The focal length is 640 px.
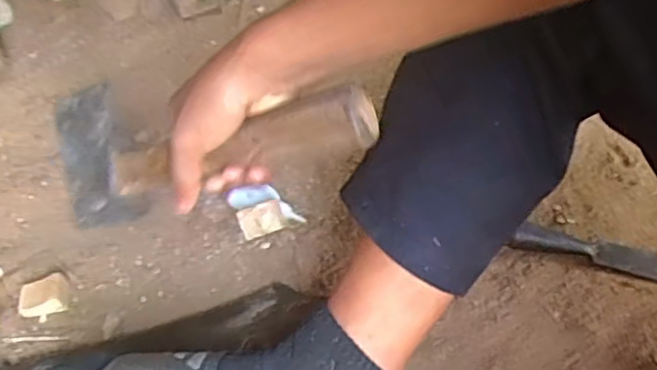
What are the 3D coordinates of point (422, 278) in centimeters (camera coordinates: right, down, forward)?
(6.1, 6.1, 41.3)

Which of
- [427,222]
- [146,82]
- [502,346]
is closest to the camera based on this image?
[427,222]

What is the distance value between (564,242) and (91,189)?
1.331ft

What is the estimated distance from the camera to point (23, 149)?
0.663 metres

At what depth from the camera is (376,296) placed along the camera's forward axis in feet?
1.364

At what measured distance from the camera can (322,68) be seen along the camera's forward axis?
0.376 metres

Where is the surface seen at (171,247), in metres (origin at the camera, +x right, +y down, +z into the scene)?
(-0.155, 0.061, 0.626)

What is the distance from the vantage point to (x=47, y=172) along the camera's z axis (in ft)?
2.115

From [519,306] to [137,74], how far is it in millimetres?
481

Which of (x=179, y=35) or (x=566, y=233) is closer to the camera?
(x=566, y=233)

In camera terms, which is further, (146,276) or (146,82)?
(146,82)

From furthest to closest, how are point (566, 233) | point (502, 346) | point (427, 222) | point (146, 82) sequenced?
1. point (146, 82)
2. point (566, 233)
3. point (502, 346)
4. point (427, 222)

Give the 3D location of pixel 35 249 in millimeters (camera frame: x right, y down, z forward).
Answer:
(-285, 63, 619)

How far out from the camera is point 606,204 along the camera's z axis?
2.044 ft

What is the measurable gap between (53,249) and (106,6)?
1.012 ft

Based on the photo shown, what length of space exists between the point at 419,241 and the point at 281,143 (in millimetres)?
108

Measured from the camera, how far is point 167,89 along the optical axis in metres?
0.712

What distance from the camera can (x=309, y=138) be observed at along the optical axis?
37.1 cm

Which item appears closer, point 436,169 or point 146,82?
point 436,169

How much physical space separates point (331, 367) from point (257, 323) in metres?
0.152

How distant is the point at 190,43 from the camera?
747mm

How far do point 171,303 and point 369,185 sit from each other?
260mm

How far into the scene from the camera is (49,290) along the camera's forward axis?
57.5 cm
